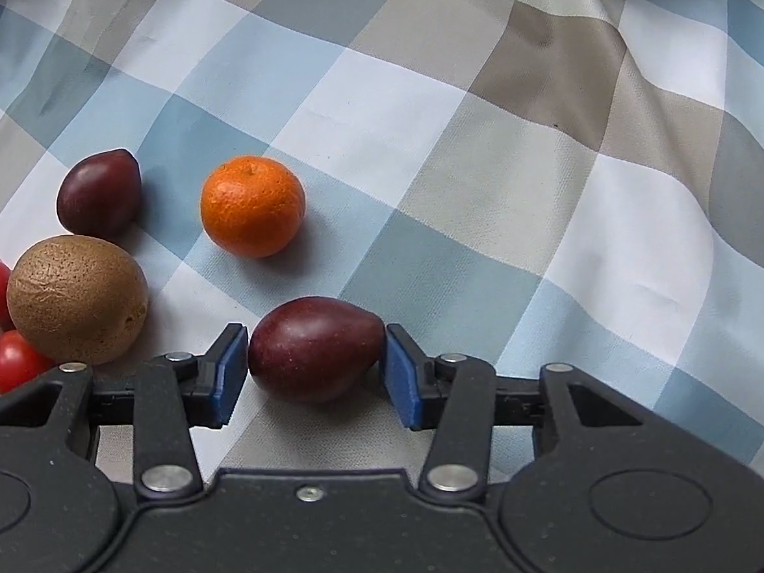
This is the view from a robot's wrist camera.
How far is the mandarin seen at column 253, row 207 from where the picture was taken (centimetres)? Roughly 15.7 centimetres
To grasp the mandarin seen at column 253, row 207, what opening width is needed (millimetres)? Roughly 36 millimetres
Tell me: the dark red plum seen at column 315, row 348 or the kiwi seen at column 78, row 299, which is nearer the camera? The dark red plum
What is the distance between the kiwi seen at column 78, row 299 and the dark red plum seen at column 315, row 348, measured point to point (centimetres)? Roughly 8.4 centimetres
